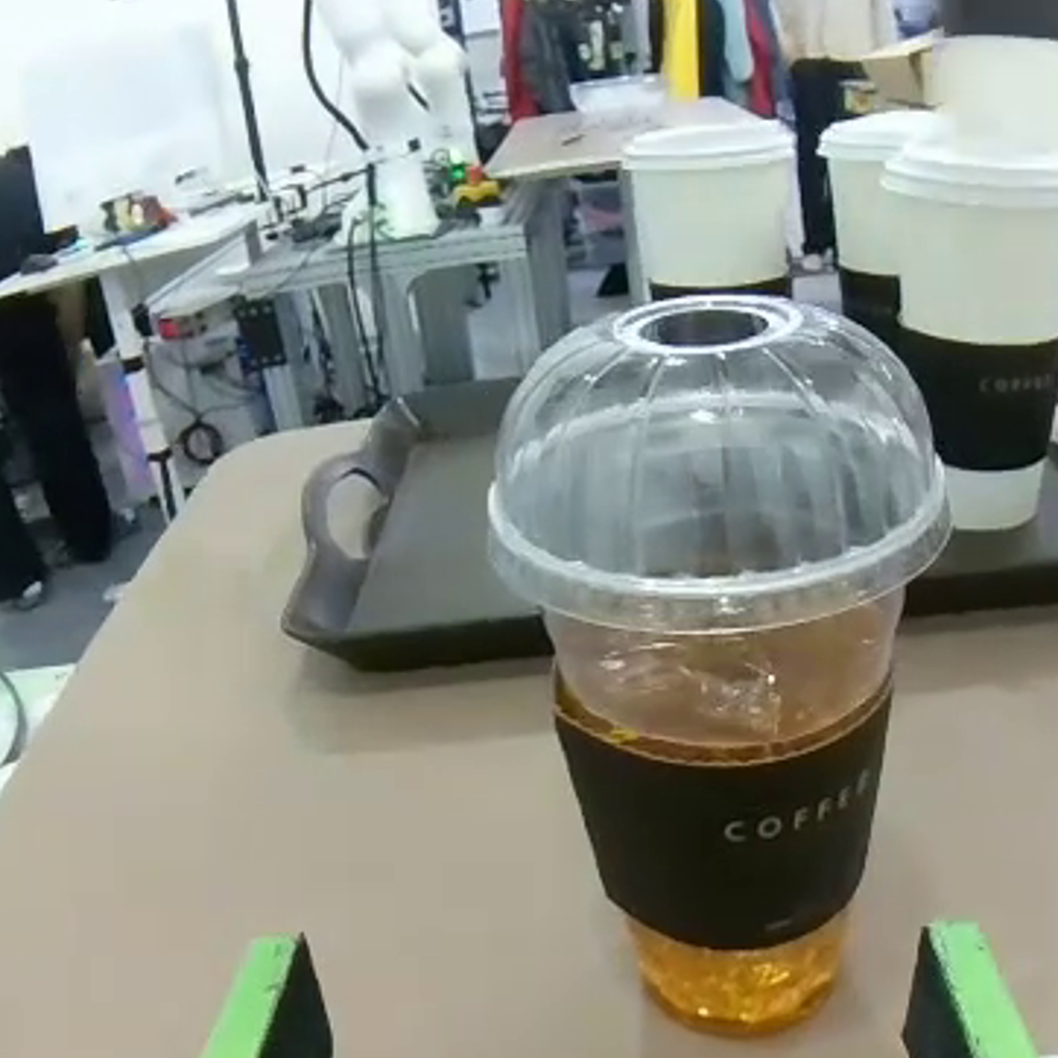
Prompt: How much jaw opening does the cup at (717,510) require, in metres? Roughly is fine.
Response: 0.07 metres

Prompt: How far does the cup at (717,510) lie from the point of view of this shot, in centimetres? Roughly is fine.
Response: 17 centimetres

